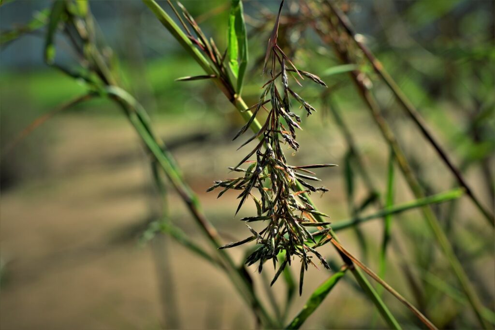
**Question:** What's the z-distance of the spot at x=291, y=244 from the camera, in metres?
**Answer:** 0.234 metres

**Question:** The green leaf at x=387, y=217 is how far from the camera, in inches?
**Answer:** 13.3 inches

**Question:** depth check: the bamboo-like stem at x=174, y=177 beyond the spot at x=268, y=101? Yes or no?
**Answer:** yes

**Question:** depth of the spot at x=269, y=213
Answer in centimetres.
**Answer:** 23.6 centimetres

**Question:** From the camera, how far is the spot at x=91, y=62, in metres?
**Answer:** 0.370 metres

